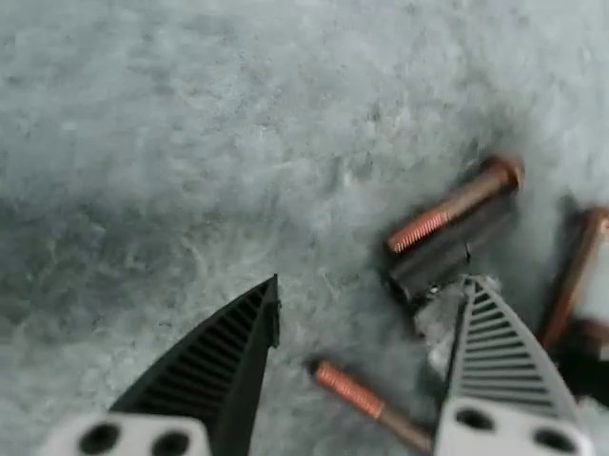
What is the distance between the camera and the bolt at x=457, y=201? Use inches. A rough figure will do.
7

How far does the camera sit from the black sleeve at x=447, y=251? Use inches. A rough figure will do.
7

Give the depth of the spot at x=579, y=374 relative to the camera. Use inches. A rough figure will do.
7

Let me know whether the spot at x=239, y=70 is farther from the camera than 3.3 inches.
yes

